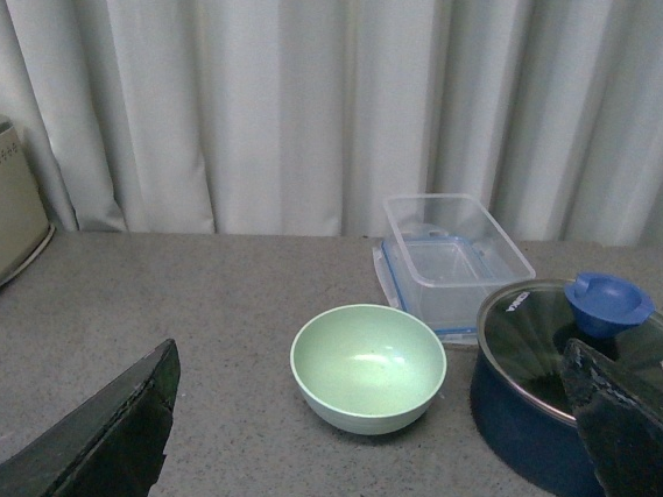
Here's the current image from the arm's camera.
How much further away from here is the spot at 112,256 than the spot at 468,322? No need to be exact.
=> 15 cm.
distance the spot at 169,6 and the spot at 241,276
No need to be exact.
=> 34 cm.
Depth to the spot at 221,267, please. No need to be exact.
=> 63 cm.
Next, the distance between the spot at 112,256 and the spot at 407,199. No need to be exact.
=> 43 cm.
